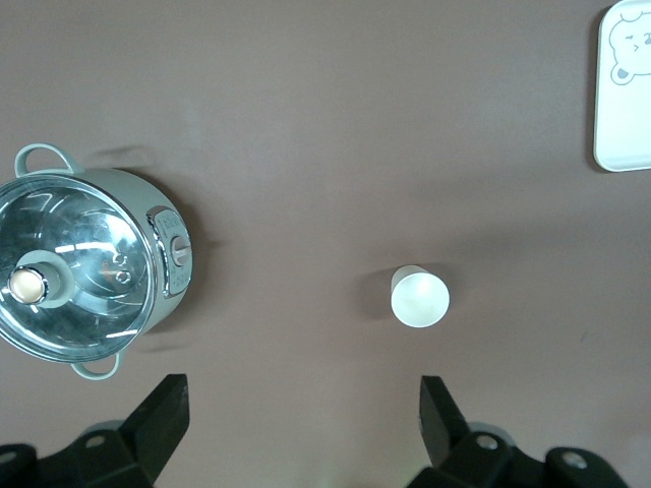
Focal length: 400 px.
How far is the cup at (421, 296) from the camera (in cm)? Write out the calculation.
Actual size ≈ 7.7 cm
Opposite edges: (392, 296), (449, 296)
Size in the image = 449 − 392 = 57 px
Depth = focal length × actual size / size in the image = 400 × 7.7 / 57 = 54.0 cm
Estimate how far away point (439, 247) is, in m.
0.60
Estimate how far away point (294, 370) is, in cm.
64.8
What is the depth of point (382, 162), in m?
0.57
